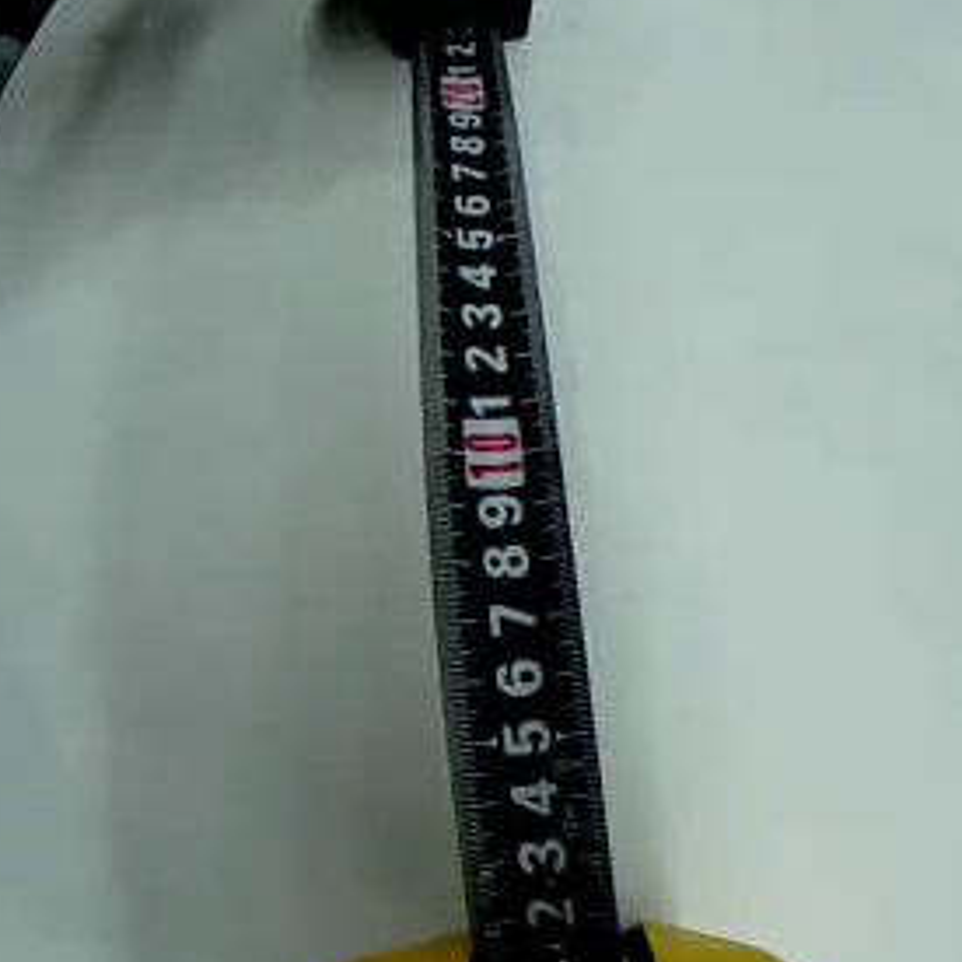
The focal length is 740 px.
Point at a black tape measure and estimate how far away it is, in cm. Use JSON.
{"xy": [515, 673], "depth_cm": 11.3}
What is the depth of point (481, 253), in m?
0.13
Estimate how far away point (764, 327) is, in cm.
14.4
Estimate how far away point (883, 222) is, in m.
0.15
